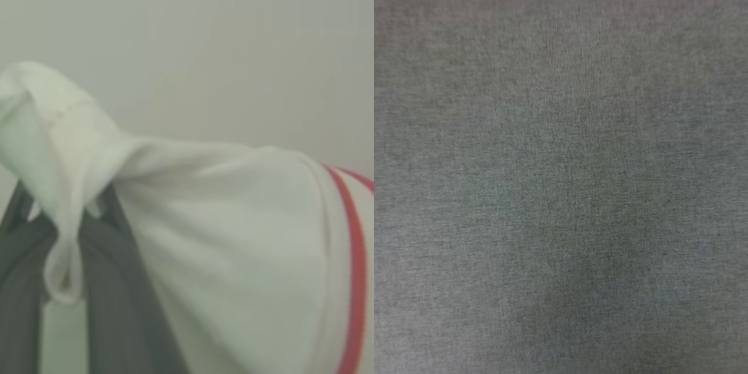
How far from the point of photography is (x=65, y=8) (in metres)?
0.252

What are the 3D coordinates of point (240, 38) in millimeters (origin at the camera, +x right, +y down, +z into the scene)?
(32, -89, 284)

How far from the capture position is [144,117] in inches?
11.02

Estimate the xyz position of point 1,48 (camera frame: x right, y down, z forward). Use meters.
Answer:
(-0.104, -0.078, 0.246)

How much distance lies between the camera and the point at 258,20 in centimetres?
28.5

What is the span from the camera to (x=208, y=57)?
0.282m

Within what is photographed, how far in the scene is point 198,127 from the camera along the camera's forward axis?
29.0cm

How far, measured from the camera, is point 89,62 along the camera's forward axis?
26.2 cm

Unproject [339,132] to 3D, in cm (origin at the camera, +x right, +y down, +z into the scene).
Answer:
(9.4, -3.5, 32.1)

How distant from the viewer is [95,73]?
0.265 meters

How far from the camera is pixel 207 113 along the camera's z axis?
290 millimetres

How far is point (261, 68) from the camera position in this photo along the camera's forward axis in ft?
0.960
